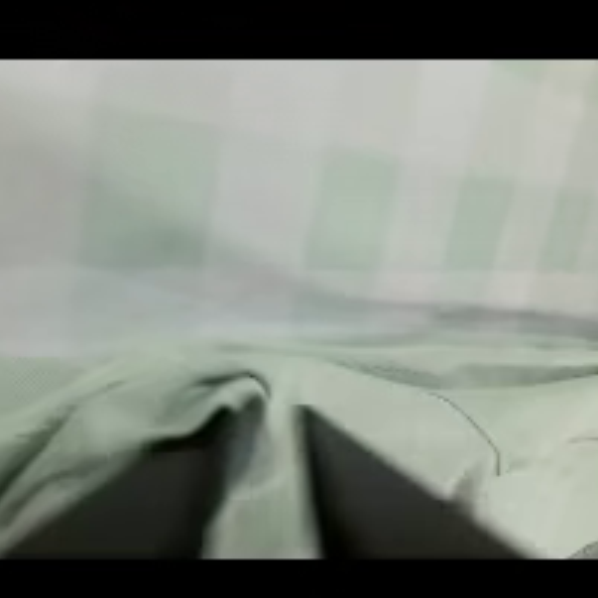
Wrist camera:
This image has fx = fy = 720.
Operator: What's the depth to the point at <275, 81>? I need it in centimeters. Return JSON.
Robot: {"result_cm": 20.4}
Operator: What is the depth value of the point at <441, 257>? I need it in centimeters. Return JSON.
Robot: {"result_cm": 28.5}
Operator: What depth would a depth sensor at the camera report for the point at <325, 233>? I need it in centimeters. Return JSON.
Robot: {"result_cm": 23.6}
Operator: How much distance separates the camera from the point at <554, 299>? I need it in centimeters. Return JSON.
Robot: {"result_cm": 36.2}
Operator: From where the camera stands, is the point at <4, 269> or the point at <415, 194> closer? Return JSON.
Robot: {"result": "point at <4, 269>"}
